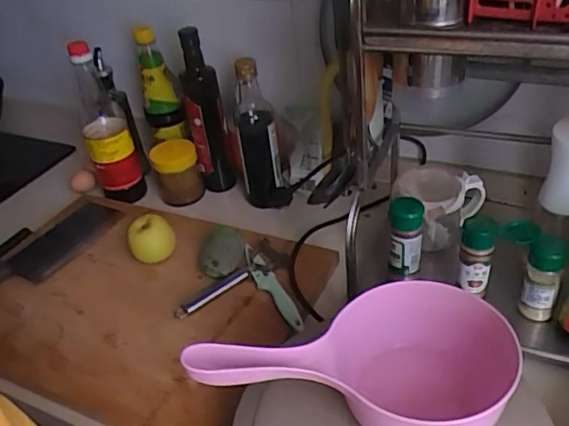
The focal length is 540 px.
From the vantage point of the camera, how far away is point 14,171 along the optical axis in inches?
44.18

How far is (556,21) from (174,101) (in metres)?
0.664

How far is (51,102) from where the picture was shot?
4.205 ft

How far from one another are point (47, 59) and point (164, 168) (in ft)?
1.591

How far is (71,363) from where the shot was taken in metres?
0.675

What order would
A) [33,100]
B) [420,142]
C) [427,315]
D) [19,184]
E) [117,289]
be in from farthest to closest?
[33,100], [19,184], [420,142], [117,289], [427,315]

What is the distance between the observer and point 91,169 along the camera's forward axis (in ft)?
3.478

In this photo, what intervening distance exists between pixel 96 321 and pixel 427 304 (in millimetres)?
449

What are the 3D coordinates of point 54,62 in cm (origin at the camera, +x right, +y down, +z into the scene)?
(-50.8, -33.2, 120.2)

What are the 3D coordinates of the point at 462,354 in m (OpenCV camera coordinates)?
(0.166, 0.132, 0.508)

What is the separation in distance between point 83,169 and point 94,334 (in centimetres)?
45.9

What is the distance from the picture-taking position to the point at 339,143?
98.2 centimetres

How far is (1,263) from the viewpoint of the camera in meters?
0.845

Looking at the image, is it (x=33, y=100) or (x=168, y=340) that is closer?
(x=168, y=340)

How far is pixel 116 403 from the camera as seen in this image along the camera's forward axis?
62.5 centimetres

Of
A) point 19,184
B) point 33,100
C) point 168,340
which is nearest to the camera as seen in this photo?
point 168,340

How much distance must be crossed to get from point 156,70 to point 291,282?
1.522 ft

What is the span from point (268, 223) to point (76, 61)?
0.410 metres

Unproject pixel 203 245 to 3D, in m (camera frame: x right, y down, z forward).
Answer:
(-0.119, 0.048, 0.798)

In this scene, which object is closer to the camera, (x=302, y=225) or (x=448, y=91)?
(x=448, y=91)

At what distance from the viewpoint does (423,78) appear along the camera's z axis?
22.48 inches

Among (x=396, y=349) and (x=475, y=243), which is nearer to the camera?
(x=396, y=349)

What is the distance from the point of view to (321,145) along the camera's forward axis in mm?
966
